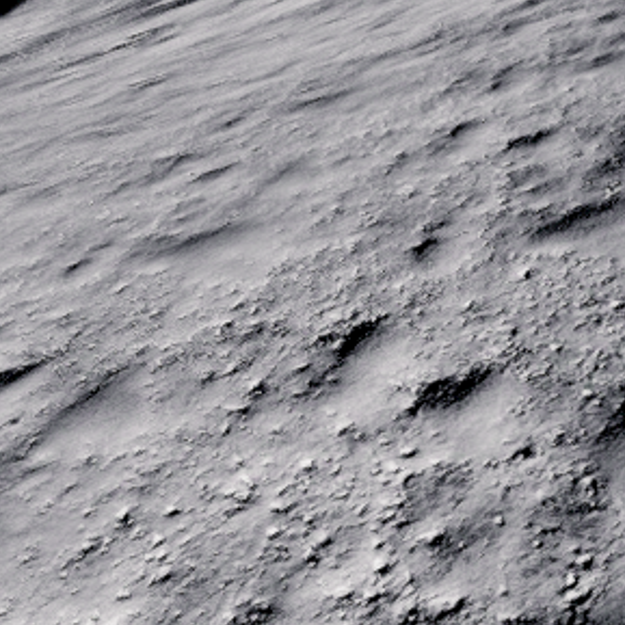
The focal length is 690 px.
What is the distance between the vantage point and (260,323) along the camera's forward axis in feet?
19.8

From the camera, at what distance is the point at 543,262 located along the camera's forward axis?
561 centimetres

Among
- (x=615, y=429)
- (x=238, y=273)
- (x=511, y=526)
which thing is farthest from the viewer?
(x=238, y=273)

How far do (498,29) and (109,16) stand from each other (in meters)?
17.4

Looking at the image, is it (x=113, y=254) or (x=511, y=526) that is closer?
(x=511, y=526)

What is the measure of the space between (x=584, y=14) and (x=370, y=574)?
10302mm

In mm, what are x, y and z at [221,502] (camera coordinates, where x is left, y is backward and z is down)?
(560, -4364, 1210)

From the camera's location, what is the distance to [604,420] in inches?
160

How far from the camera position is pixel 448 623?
10.6 feet

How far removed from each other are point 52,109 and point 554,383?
14.0 metres

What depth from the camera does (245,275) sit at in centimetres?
686

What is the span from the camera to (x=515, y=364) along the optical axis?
469cm

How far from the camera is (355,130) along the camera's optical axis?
369 inches

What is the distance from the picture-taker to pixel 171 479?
4.70 meters

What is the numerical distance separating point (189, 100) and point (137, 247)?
5.82 m

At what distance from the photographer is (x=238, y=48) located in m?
15.6

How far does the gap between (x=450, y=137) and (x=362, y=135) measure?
133cm

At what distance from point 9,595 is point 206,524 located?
124 cm

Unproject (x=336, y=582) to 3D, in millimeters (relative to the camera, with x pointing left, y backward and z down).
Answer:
(-135, -3619, 1447)

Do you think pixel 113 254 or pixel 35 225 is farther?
pixel 35 225

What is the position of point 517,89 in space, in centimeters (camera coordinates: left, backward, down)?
(-270, -901, -289)

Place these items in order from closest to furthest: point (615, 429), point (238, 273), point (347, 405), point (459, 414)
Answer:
point (615, 429), point (459, 414), point (347, 405), point (238, 273)
